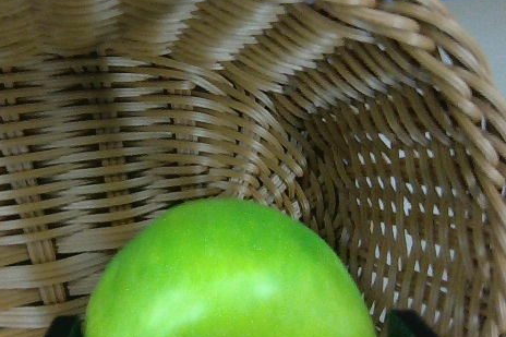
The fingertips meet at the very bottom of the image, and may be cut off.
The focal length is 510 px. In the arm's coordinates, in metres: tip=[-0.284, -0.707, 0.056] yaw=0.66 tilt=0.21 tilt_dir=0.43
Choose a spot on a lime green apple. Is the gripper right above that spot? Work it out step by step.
Lime green apple: pixel (227, 304)
Where the gripper would land: (231, 324)
Error right in the image ≈ -0.008 m
Error up in the image ≈ 0.020 m
Image right, in the arm's axes = (cos(yaw), sin(yaw)) = (cos(0.66), sin(0.66)) = (0.790, 0.613)
Image up, in the arm's axes = (-sin(yaw), cos(yaw)) = (-0.613, 0.790)
Move = error right × image right + error up × image up = -0.008 × (0.790, 0.613) + 0.020 × (-0.613, 0.790) = (-0.019, 0.011) m
Goal = tip + move = (-0.284, -0.707) + (-0.019, 0.011) = (-0.303, -0.696) m
Distance to move = √((-0.019)² + 0.011²) = 0.022 m
Lined up (within 0.02 m)? 0.022 ≥ 0.02, so no
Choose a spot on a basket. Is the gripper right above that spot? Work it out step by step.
Basket: pixel (74, 62)
Where the gripper would land: (231, 324)
Error right in the image ≈ -0.045 m
Error up in the image ≈ 0.083 m
Image right, in the arm's axes = (cos(yaw), sin(yaw)) = (cos(0.66), sin(0.66)) = (0.790, 0.613)
Image up, in the arm's axes = (-sin(yaw), cos(yaw)) = (-0.613, 0.790)
Move = error right × image right + error up × image up = -0.045 × (0.790, 0.613) + 0.083 × (-0.613, 0.790) = (-0.086, 0.038) m
Goal = tip + move = (-0.284, -0.707) + (-0.086, 0.038) = (-0.370, -0.669) m
Distance to move = √((-0.086)² + 0.038²) = 0.094 m
Lined up (within 0.02 m)? 0.094 ≥ 0.02, so no
